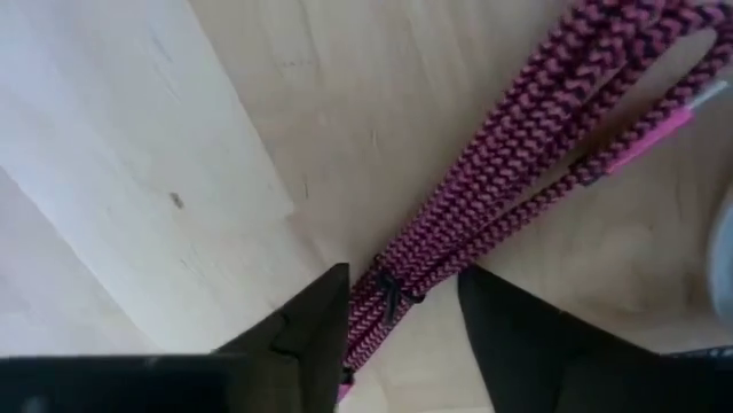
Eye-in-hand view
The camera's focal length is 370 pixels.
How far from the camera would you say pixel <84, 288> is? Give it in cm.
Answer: 13.1
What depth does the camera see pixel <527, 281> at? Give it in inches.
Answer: 3.7
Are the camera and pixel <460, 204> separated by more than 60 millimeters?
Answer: yes
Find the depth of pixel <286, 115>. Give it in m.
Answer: 0.085
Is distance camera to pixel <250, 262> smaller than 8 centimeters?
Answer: no
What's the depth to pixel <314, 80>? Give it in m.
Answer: 0.080
